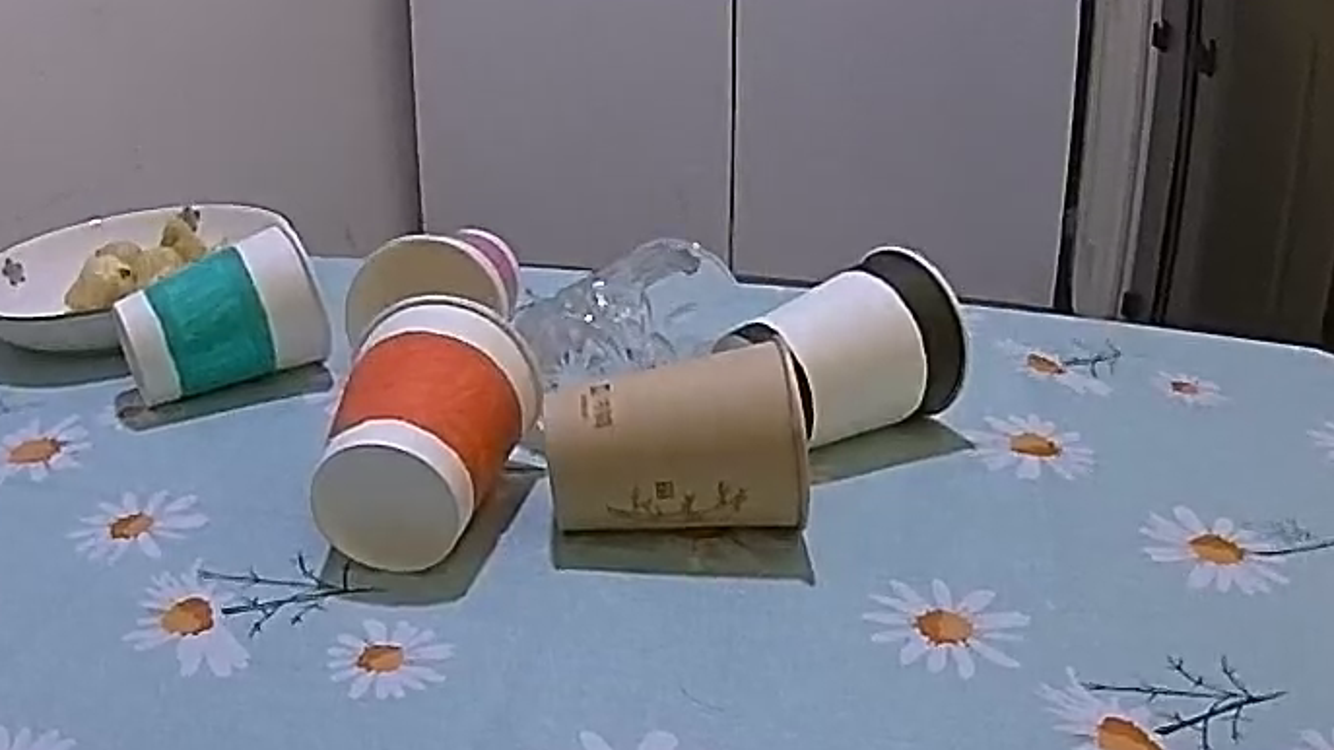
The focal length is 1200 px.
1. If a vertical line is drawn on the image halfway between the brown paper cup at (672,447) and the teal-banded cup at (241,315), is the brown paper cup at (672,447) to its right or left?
right
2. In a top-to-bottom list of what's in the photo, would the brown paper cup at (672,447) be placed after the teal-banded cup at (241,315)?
yes
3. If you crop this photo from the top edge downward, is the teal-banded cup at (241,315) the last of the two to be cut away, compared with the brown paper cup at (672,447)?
no
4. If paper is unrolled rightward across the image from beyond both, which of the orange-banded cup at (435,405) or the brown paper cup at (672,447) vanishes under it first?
the orange-banded cup
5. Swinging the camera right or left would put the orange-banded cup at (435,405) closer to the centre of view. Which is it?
left
